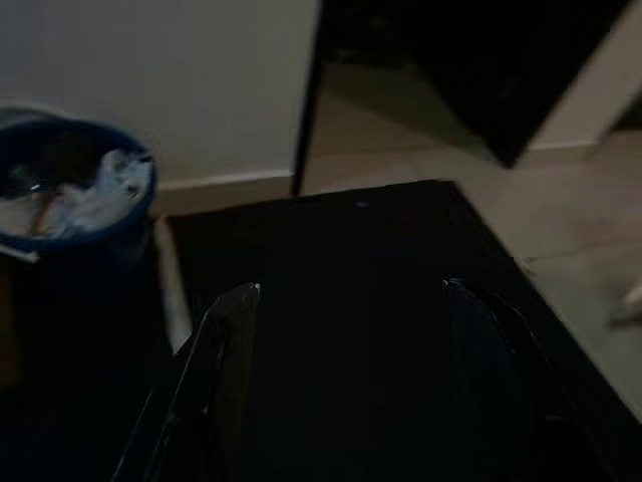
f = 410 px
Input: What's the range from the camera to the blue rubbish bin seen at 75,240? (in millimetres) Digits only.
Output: 600
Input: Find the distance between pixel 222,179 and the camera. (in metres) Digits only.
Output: 0.966
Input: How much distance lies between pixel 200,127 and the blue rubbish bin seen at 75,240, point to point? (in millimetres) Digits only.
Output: 366
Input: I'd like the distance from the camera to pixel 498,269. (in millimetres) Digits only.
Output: 1065
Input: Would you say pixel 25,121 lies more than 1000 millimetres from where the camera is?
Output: no
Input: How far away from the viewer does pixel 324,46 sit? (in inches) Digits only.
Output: 32.8
